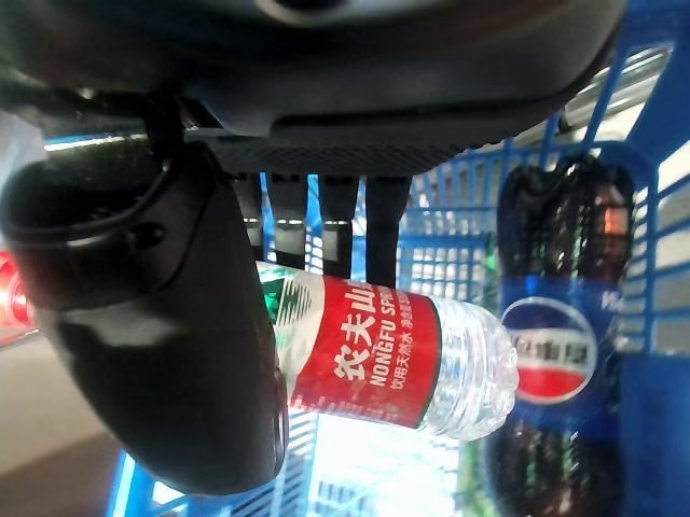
Can you tell me which is farther away, pixel [336, 365] or pixel [84, 424]?
Answer:
Looks like pixel [84, 424].
How far off is pixel [336, 365] from pixel [84, 424] in centimeters?
Answer:
It comes to 44.1cm.
what's the real distance pixel [334, 378] to pixel [343, 367]
Measure in centimeters.
Answer:
0.3cm or so.
What depth does the camera see pixel [334, 378] at in centimeters?
Answer:
Somewhere near 7.5cm.
